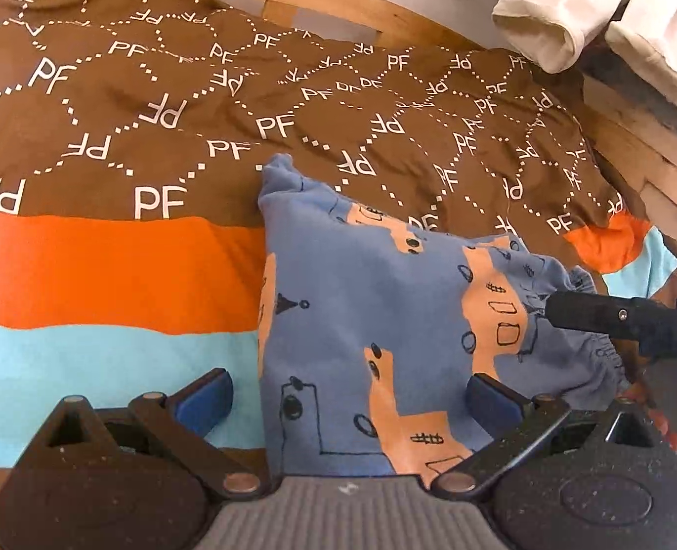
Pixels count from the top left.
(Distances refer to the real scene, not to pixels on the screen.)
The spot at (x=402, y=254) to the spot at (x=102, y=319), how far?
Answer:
The distance separating the spot at (x=402, y=254) and the spot at (x=102, y=319) is roughly 13.6 cm.
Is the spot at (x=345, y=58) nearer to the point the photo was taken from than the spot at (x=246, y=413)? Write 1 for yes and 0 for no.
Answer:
0
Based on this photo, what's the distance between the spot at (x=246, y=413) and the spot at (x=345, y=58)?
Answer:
Between the spot at (x=246, y=413) and the spot at (x=345, y=58), the distance is 48.1 cm.
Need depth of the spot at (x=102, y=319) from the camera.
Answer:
The camera sees the spot at (x=102, y=319) at a depth of 13.2 cm.
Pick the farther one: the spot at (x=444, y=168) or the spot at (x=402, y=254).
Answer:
Comparing the spot at (x=402, y=254) and the spot at (x=444, y=168), the more distant object is the spot at (x=444, y=168).
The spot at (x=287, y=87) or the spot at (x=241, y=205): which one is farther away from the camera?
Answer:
When the spot at (x=287, y=87) and the spot at (x=241, y=205) are compared by camera distance, the farther is the spot at (x=287, y=87).
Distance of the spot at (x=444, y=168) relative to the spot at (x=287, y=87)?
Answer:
The direct distance between the spot at (x=287, y=87) and the spot at (x=444, y=168) works out to 17.0 cm.
